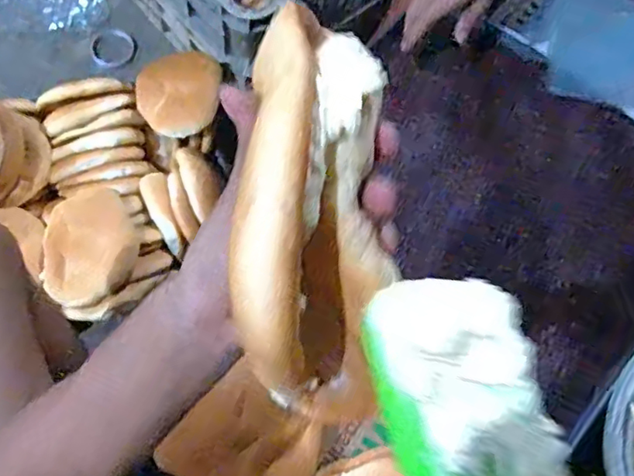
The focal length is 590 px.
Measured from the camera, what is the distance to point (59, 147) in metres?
0.939

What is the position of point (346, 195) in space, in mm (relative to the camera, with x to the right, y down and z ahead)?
(9, -15, 210)

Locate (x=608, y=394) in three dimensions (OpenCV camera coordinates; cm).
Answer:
(31.5, 17.2, 68.8)

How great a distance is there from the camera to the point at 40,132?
0.924 metres

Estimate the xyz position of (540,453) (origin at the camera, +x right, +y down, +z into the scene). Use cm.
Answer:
(5.6, 5.5, 15.7)

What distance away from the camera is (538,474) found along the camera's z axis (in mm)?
159

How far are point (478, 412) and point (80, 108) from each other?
98.9 centimetres

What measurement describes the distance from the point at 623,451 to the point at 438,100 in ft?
1.515

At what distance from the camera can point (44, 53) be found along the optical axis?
1.177m

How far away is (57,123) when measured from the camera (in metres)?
0.967

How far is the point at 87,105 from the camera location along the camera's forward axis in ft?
3.274

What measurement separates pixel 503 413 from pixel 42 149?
928mm

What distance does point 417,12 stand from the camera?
776 millimetres

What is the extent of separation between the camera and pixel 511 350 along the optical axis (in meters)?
0.150

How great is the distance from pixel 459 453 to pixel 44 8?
1324 millimetres

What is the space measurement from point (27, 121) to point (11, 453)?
0.718 m

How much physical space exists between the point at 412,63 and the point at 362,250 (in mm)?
619

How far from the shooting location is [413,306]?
0.163 metres
